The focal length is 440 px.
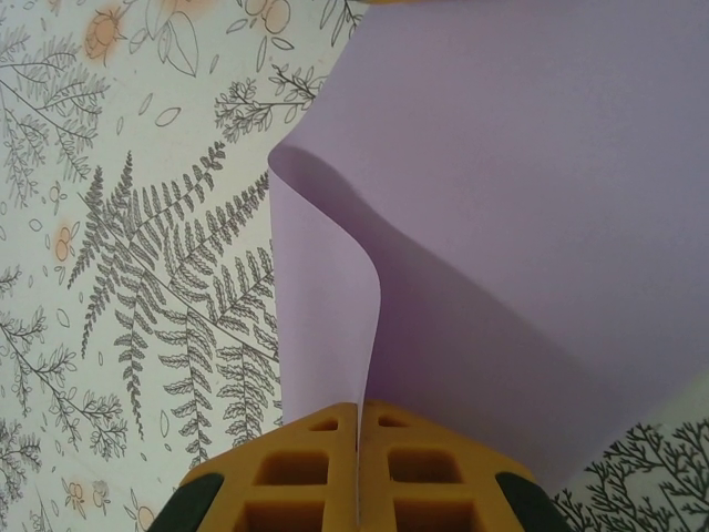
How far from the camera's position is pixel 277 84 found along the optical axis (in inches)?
4.70

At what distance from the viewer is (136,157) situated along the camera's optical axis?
0.150 m

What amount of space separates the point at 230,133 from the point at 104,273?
0.247 feet

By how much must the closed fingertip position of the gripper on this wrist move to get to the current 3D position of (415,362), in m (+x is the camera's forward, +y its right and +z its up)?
(0.001, 0.012, 0.013)

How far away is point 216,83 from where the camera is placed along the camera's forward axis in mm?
132

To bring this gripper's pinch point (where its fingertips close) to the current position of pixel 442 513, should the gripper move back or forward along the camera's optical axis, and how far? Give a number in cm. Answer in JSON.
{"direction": "back", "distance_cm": 3.4}

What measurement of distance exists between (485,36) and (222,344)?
103mm

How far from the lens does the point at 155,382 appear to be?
0.142m

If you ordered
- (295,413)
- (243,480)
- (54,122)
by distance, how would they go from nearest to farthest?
(243,480) → (295,413) → (54,122)

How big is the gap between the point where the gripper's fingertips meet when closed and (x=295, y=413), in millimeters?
25

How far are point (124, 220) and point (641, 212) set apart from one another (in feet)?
0.500

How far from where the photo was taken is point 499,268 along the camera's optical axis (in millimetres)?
86

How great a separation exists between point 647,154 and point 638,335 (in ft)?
0.101

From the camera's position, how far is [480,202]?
88 millimetres

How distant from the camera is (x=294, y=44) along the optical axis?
117mm

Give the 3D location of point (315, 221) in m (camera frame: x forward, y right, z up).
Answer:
(0.108, -0.010, 0.011)

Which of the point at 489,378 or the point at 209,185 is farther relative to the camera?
the point at 209,185

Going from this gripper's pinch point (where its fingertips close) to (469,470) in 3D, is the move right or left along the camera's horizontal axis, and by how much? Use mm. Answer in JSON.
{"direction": "right", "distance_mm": 16}

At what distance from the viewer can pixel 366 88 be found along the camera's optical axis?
0.102 m

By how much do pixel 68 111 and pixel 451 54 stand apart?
0.161m

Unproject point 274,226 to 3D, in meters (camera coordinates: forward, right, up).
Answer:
(0.118, -0.022, 0.010)

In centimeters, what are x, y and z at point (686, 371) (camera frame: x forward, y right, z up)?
(7.2, 5.5, -1.8)

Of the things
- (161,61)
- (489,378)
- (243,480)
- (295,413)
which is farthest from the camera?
(161,61)

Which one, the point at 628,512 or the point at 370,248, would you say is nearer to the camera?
the point at 628,512

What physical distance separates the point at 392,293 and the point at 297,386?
0.037 m

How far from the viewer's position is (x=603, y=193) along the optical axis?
0.077 metres

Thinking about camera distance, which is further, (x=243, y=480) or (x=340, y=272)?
(x=340, y=272)
